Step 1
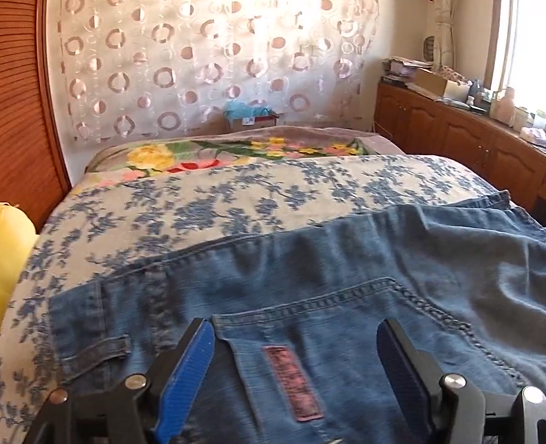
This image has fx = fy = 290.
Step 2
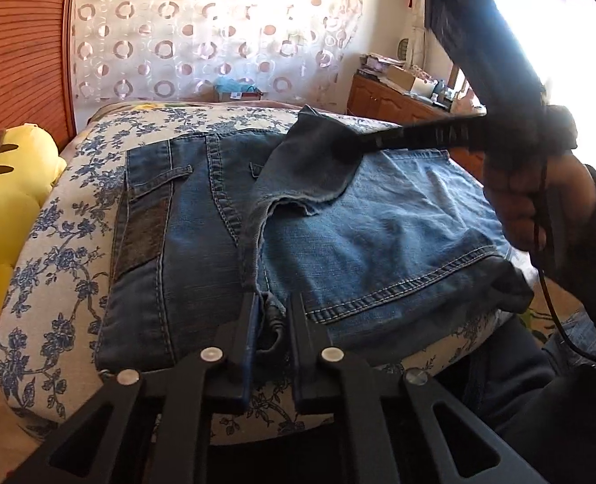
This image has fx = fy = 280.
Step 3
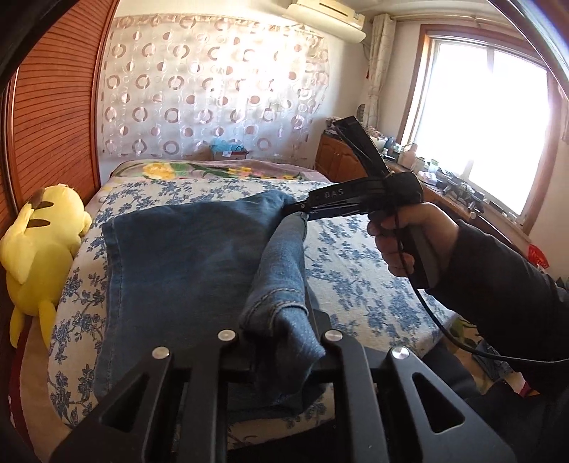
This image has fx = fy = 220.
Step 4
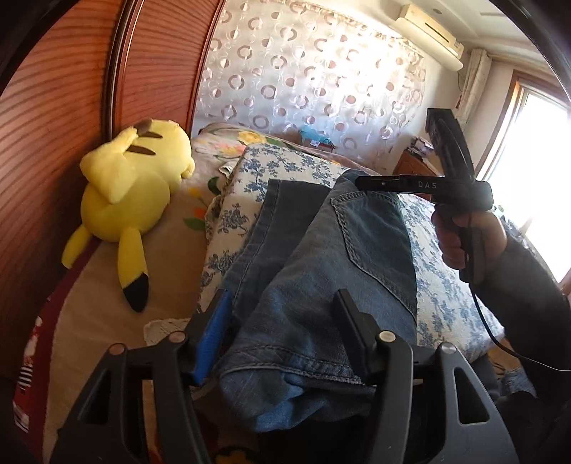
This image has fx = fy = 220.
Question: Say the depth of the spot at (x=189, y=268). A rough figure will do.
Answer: 449 mm.

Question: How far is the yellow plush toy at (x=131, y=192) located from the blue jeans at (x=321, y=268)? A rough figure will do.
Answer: 428 mm.

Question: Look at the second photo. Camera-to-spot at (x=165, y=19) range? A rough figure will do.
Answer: 1258 mm.

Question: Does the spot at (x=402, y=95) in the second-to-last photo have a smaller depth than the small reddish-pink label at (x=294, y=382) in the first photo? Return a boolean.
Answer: False

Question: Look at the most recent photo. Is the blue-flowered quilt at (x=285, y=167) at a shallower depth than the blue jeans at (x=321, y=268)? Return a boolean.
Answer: False

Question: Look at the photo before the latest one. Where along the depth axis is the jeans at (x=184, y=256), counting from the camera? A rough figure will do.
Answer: 209 mm.

